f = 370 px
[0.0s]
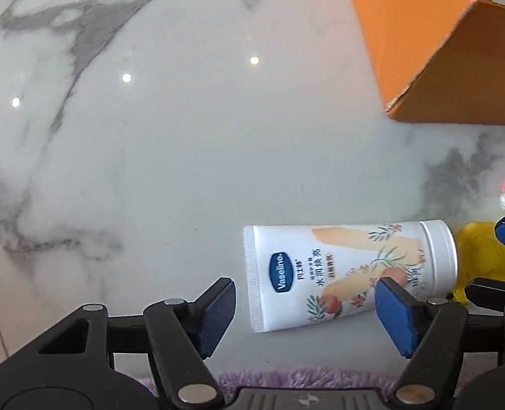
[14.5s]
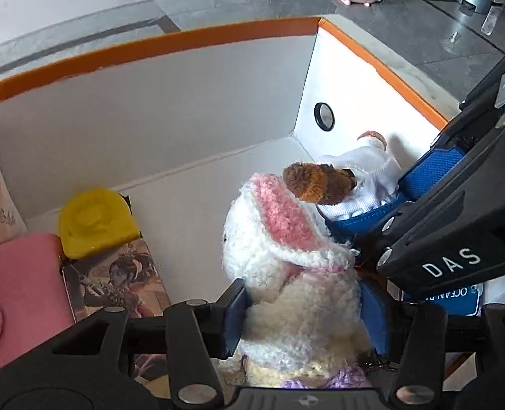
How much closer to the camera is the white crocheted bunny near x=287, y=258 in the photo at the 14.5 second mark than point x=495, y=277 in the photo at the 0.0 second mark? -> 3.8 centimetres
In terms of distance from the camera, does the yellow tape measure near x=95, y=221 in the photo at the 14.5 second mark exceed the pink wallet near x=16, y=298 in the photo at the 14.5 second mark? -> yes
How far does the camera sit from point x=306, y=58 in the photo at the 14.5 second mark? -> about 27.1 centimetres
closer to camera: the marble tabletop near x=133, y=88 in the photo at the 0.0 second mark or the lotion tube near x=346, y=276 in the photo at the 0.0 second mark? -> the lotion tube
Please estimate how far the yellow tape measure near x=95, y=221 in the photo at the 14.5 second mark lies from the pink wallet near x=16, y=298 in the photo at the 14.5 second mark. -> about 7.0 centimetres
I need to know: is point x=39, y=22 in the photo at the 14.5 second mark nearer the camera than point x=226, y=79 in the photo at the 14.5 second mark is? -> no
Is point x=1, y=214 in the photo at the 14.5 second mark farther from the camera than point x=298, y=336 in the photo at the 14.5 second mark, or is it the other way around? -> point x=1, y=214 in the photo at the 14.5 second mark
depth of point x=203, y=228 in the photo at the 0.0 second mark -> about 20.7 centimetres
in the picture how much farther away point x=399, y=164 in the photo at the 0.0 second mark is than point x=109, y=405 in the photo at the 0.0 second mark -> about 16.8 centimetres
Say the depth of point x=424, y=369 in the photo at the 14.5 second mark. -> about 6.4 centimetres
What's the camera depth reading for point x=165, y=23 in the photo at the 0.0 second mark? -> about 25.0 centimetres
